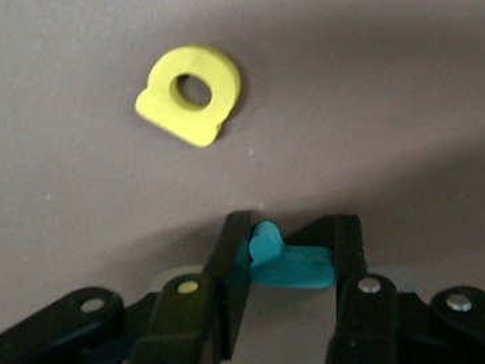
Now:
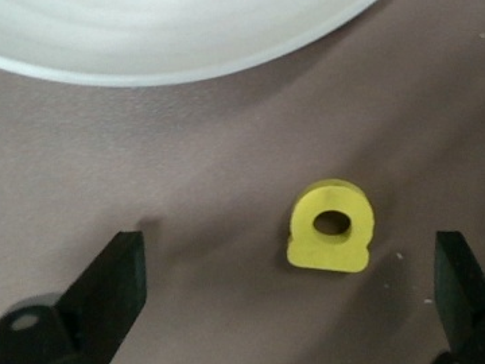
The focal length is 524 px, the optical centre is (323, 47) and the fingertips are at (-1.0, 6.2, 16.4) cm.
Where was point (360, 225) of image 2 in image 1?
[219, 102]
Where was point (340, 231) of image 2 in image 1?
[198, 99]
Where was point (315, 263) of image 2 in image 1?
[160, 120]
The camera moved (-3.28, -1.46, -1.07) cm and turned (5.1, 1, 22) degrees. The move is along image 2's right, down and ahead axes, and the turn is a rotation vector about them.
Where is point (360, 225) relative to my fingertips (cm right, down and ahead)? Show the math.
Match in image 1: (219, 102)
Lens distortion: small
Without the rotation = (219, 102) rotated by (-5.1, -1, -22) degrees = (246, 187)
Parallax in x = 246 - 360 = -114 px
Pixels from centre = 246 - 323 = -77 px
Depth = (focal length * move right - pixels from centre * move ahead) / parallax = (524 * (-3.28) - (-77) * (-1.07)) / (-114) = (-1718.72 - 82.39) / (-114) = -1801.11 / (-114) = 15.8 cm
Right of the camera = (x - centre x) * depth / focal length = (360 - 323) * 15.8 / 524 = 1.1 cm
Down from the camera = (y - centre y) * depth / focal length = (225 - 47) * 15.8 / 524 = 5.4 cm
From the fingertips = (right, down, depth) - fingertips = (1.1, 5.4, 15.8) - (-1.0, 6.2, 16.4) = (2.1, -0.8, -0.6) cm
Between the fingers? maybe
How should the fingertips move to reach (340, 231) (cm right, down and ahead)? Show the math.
Match in image 1: (198, 99)
Lens distortion: small
Without the rotation = (198, 99) rotated by (-5.1, -1, -22) degrees = (225, 192)
Parallax in x = 225 - 340 = -115 px
Pixels from centre = 225 - 323 = -98 px
Depth = (focal length * move right - pixels from centre * move ahead) / parallax = (524 * (-3.28) - (-98) * (-1.07)) / (-115) = (-1718.72 - 104.86) / (-115) = -1823.58 / (-115) = 15.9 cm
Right of the camera = (x - centre x) * depth / focal length = (340 - 323) * 15.9 / 524 = 0.5 cm
Down from the camera = (y - centre y) * depth / focal length = (231 - 47) * 15.9 / 524 = 5.6 cm
From the fingertips = (right, down, depth) - fingertips = (0.5, 5.6, 15.9) - (-1.0, 6.2, 16.4) = (1.5, -0.6, -0.5) cm
Between the fingers? yes
